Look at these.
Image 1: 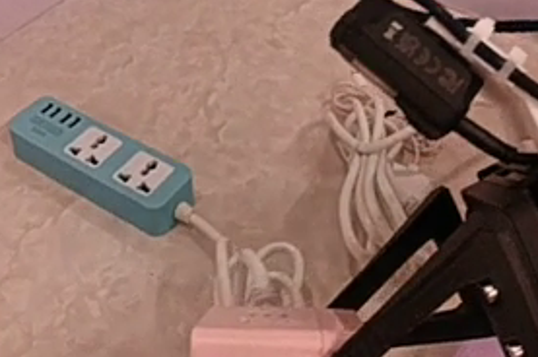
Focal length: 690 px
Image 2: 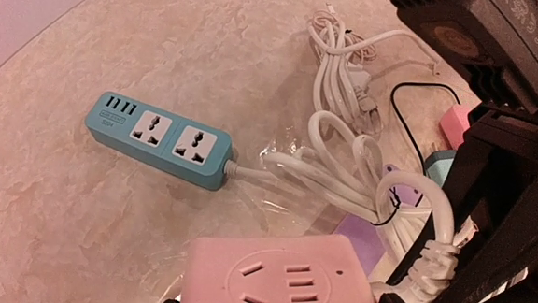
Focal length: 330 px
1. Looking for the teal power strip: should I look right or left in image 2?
left
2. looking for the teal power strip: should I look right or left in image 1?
left
